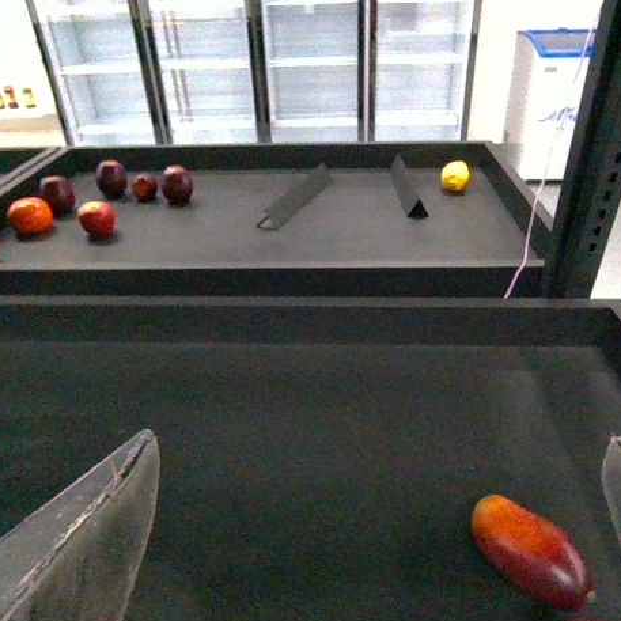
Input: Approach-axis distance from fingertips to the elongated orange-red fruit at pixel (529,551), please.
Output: 24.3 centimetres.
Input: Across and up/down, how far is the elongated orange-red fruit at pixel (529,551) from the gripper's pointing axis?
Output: 16.4 centimetres right, 34.0 centimetres down.
